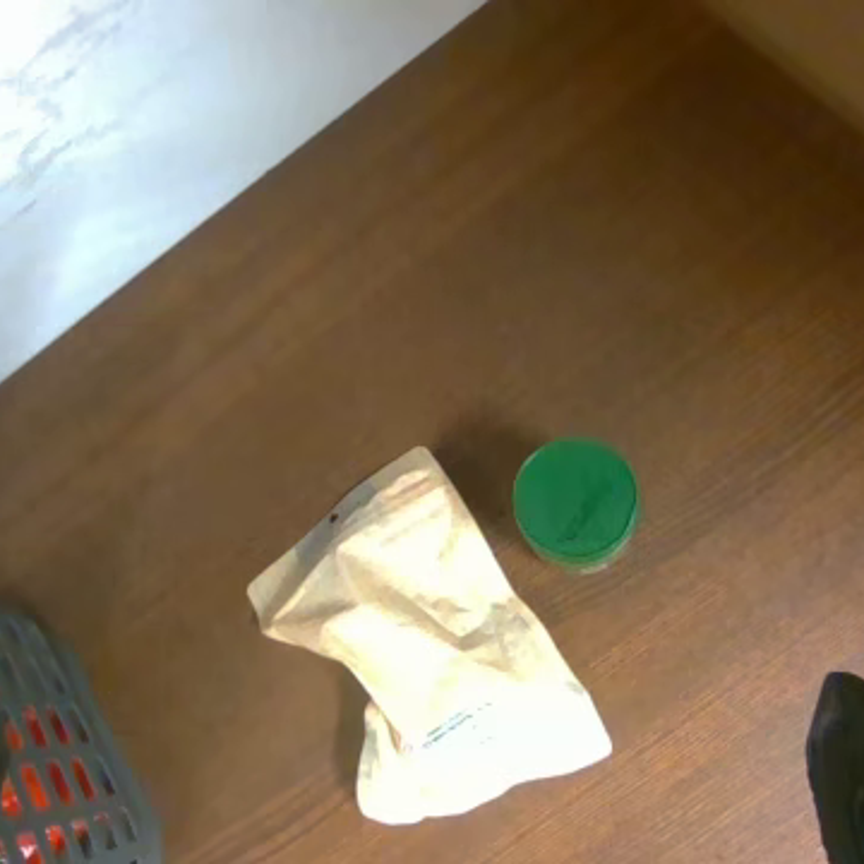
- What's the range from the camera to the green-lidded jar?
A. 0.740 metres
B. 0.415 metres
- B.
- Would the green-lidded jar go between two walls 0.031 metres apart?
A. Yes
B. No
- B.
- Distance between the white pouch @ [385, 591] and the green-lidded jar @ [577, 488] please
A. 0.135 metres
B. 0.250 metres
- A.
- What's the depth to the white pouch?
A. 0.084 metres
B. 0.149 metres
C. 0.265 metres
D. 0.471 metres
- D.
